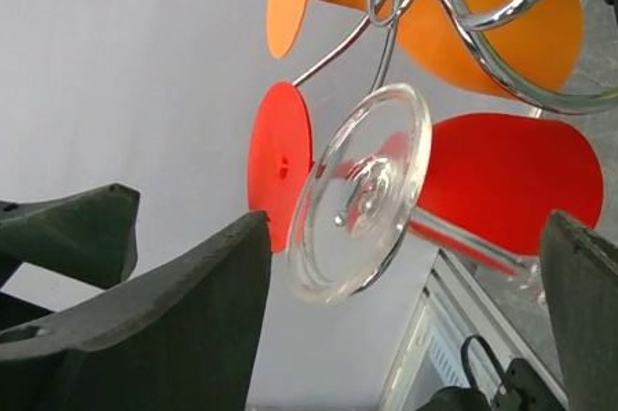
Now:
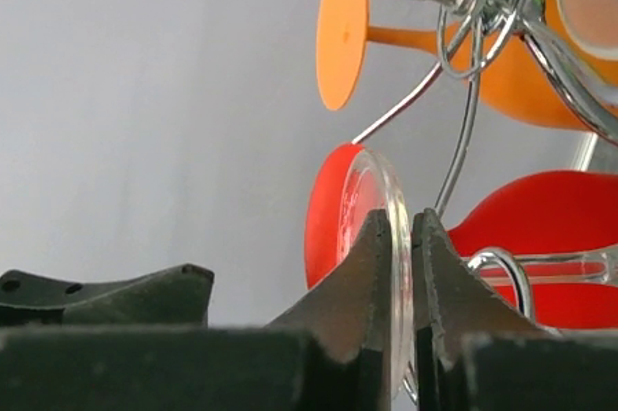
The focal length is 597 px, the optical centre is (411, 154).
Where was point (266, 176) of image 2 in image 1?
[220, 136]
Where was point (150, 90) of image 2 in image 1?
[110, 43]
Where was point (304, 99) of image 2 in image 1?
[261, 64]
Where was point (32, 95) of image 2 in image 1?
out of view
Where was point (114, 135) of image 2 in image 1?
[72, 84]
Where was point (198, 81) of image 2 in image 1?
[158, 38]
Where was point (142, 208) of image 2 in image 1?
[96, 158]
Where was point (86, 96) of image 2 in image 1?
[45, 44]
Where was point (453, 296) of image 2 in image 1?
on the gripper
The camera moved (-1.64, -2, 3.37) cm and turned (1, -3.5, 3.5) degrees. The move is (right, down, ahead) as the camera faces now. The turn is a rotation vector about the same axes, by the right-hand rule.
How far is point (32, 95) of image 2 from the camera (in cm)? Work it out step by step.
Same point in image 1: out of view, so can't triangulate
Depth by eye ≈ 51.3 cm
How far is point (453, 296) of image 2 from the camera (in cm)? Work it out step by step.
Same point in image 1: it moves with the camera, so can't triangulate
Depth by eye ≈ 9.0 cm
